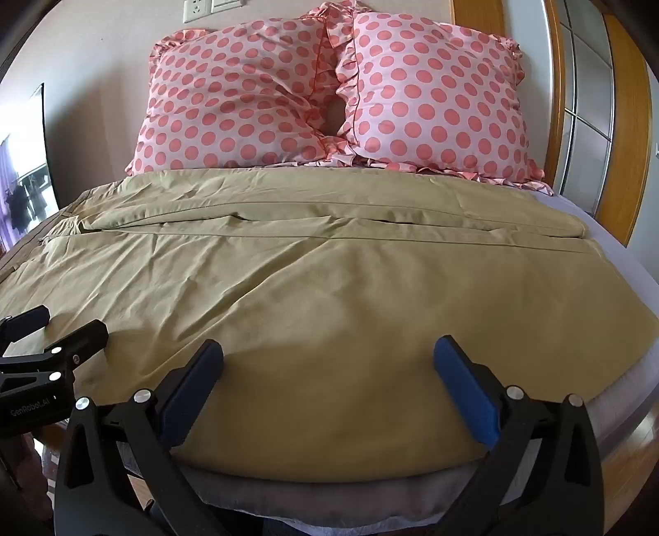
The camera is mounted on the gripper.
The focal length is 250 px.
Q1. How far off is point (398, 75) from whoever took this picture? Measure in mm. Use a full sentence.
A1. The depth of point (398, 75) is 336 mm.

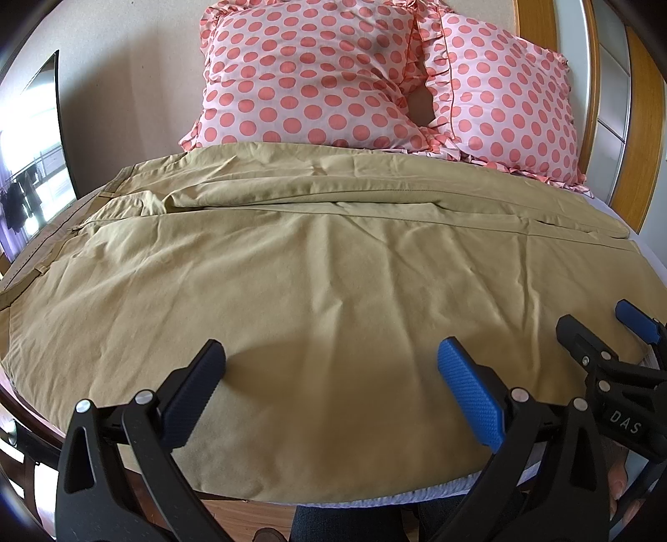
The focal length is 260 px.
Q2. How far off is point (375, 375) from whoever took this picture? Measure in mm. Use a full sentence.
A2. The depth of point (375, 375) is 107 mm.

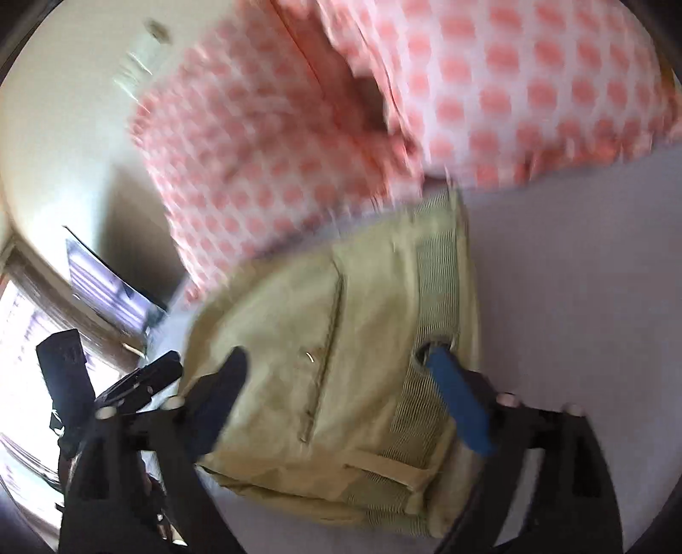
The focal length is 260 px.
Q3. How far off is point (521, 356) from whoever took this picture? Measure in mm. Use a full sentence.
A3. The depth of point (521, 356) is 123 mm.

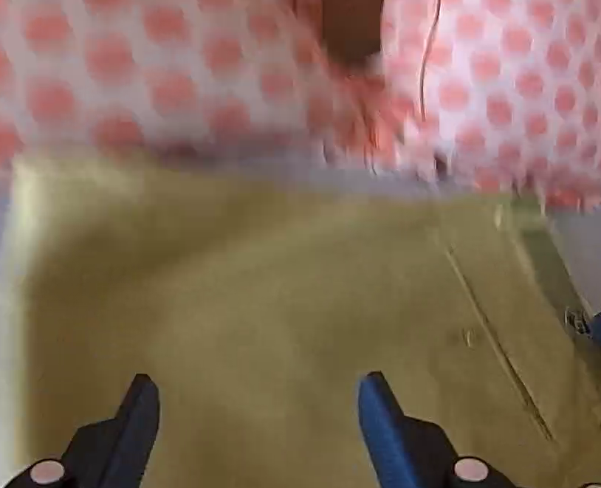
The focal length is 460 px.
Q4. How far off is point (183, 51) from whoever took this picture? Measure in mm. Use a full sentence.
A4. The depth of point (183, 51) is 260 mm.

